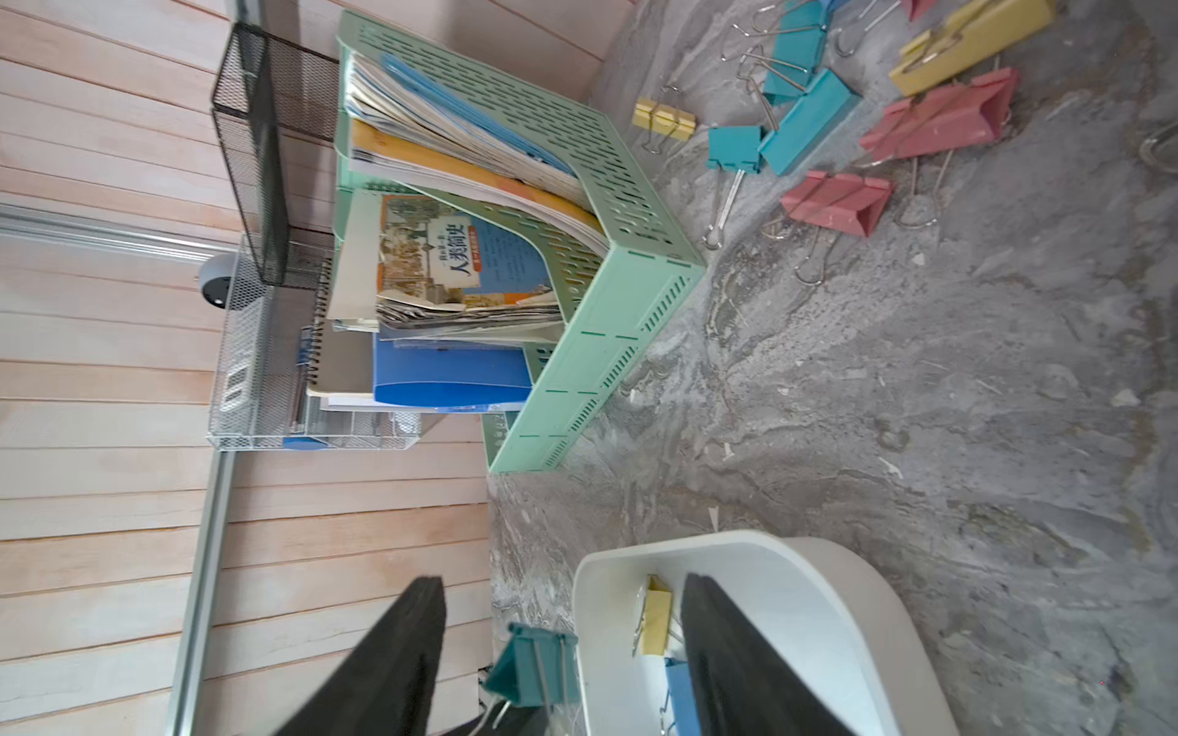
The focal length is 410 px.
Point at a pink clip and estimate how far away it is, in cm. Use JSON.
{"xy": [844, 200], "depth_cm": 22.6}
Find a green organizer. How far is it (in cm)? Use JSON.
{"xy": [619, 295], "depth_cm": 32.5}
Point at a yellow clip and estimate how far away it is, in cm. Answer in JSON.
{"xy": [991, 24], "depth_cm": 18.0}
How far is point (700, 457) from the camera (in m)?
0.325
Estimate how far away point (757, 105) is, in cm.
29.9
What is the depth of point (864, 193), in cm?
22.3
